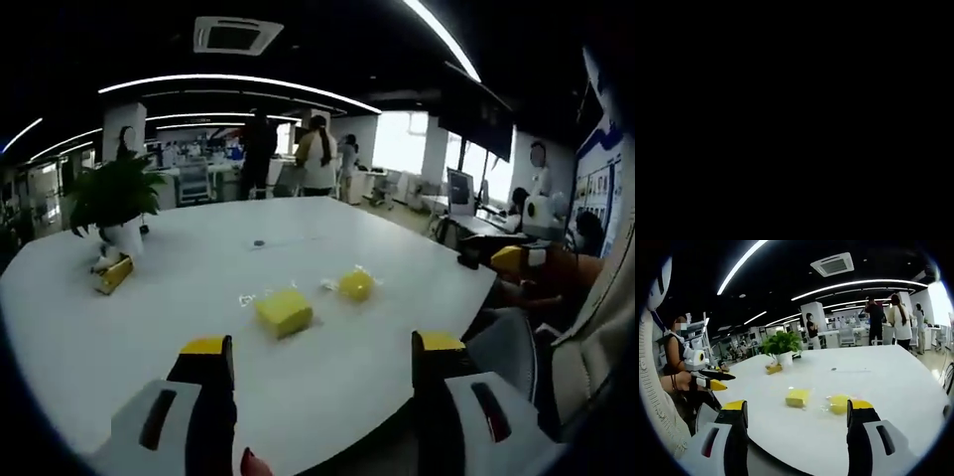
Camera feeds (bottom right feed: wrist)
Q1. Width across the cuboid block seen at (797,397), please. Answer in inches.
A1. 4 inches

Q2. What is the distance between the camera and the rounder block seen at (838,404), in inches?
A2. 12 inches

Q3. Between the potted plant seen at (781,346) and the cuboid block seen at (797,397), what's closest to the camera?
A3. The cuboid block

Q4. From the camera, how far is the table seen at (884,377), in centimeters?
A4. 38 centimeters

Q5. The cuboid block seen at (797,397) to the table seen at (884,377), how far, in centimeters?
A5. 45 centimeters

